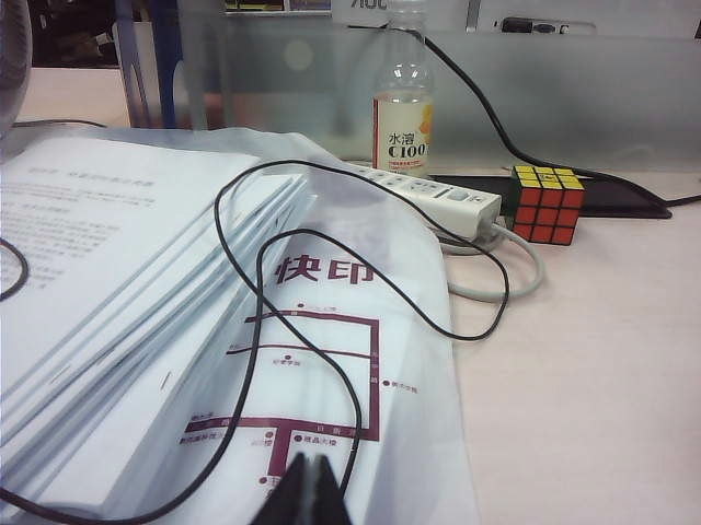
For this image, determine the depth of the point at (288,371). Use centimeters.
It's roughly 28.0 centimeters from the lens.
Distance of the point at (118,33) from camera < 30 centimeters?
no
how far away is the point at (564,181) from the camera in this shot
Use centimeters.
It's 47.1 centimeters away.
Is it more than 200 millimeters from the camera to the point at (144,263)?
yes
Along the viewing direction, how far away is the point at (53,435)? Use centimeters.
Close to 19.3 centimeters.
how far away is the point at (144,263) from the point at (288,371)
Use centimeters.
roughly 10.3 centimeters
